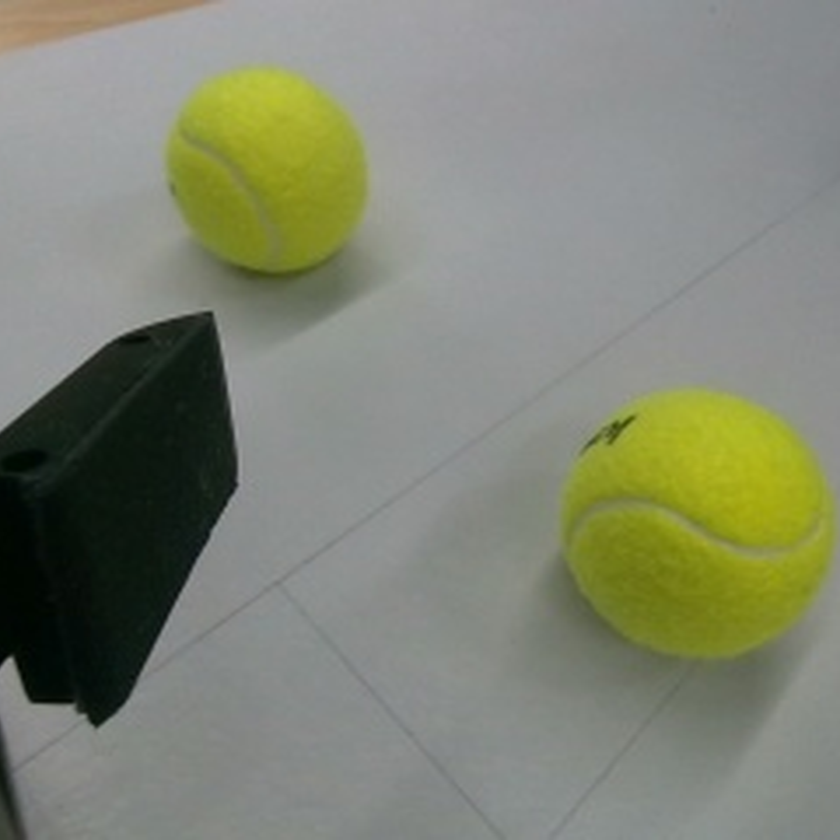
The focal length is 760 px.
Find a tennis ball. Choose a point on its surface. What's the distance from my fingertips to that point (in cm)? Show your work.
Where the fingertips would meet: at (530, 387), depth ≈ 10.8 cm
Tennis ball: at (701, 519), depth ≈ 16.2 cm
Forward = object depth - fingertip depth = 16.2 - 10.8 = 5.4 cm
Right of the fingertips ≈ 3.9 cm
Down from the fingertips ≈ 2.6 cm
Straight-line distance = √(forward² + right² + down²) = √(5.4² + 3.9² + 2.6²) = 7.2 cm
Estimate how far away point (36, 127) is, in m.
0.314
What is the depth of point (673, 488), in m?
0.165
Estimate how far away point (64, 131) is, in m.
0.315
